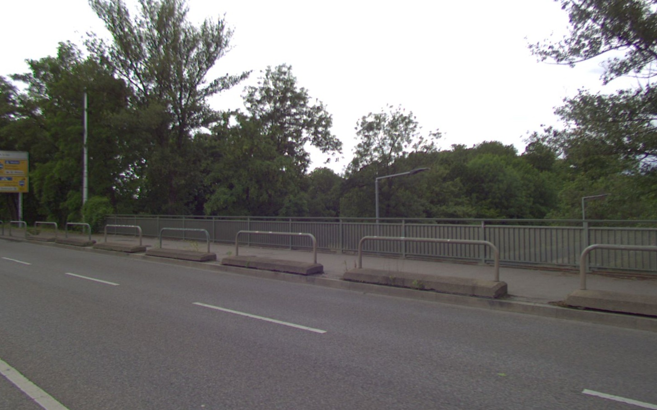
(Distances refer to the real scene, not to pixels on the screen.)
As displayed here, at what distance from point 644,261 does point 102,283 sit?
12.3 meters

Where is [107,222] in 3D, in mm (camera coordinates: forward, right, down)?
(27892, -13677, 1039)

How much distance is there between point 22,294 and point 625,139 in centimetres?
1626

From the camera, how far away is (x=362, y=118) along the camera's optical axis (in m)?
39.1

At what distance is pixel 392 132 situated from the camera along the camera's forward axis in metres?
37.8

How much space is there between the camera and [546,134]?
1617 cm

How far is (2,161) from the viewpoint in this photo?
118ft

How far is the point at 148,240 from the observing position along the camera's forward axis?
24.7 metres

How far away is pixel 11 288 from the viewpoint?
377 inches

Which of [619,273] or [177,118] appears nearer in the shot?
[619,273]

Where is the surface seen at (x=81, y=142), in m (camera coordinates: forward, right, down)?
(32.56, -17.92, -4.39)

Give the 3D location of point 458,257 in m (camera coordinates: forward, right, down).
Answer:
(13.00, 3.66, 1.45)

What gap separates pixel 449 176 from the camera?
65.0 metres

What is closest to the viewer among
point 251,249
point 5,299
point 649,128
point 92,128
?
point 5,299

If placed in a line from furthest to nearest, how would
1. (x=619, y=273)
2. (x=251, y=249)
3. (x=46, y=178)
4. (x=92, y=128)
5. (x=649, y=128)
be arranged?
1. (x=46, y=178)
2. (x=92, y=128)
3. (x=251, y=249)
4. (x=649, y=128)
5. (x=619, y=273)

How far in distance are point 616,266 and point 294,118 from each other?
1087 inches

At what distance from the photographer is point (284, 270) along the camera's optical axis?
11.0 metres

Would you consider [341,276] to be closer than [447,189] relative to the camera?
Yes

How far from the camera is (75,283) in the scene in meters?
10.5

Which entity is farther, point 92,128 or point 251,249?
point 92,128

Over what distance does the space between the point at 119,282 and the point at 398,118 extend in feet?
103

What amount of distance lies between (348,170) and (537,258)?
2747 centimetres

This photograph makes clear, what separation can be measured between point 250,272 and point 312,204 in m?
21.1
